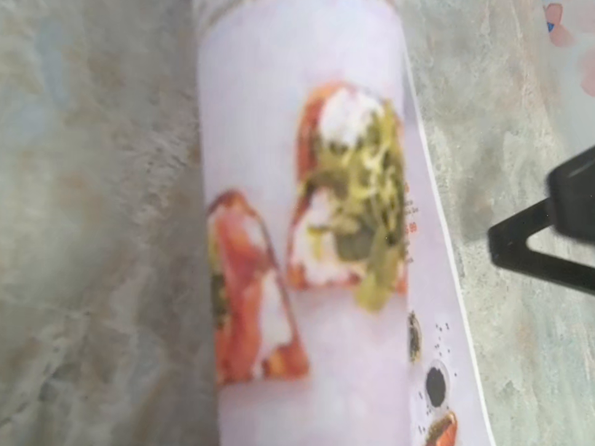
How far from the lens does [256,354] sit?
0.053m

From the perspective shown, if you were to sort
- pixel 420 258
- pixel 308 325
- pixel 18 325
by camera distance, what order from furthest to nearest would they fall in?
pixel 420 258 → pixel 18 325 → pixel 308 325

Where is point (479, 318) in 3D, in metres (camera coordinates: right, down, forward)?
(0.082, 0.040, 0.179)

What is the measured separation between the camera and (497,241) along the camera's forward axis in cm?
16.7

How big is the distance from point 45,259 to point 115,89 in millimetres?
36

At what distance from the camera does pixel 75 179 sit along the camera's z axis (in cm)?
8.5

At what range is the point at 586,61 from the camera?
34.5 cm

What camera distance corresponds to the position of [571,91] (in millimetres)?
357

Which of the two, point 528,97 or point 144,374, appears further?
point 528,97

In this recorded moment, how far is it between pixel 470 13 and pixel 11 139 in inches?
8.89

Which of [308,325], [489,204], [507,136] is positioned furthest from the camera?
[507,136]

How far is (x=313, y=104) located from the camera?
0.171 feet

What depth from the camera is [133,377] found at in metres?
0.085

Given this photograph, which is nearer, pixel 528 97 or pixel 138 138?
pixel 138 138

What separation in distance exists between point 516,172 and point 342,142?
0.711 ft

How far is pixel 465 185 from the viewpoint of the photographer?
0.616 ft

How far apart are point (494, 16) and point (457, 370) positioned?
20.2 cm

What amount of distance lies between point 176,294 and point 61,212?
0.089 feet

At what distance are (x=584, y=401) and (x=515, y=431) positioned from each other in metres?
0.107

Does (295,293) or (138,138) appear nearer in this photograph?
(295,293)

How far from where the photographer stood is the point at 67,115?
0.281 ft

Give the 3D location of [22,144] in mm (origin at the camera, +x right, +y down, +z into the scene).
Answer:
(-50, -14, 80)

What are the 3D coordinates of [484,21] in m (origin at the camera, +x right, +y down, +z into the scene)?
(0.110, -0.110, 0.233)
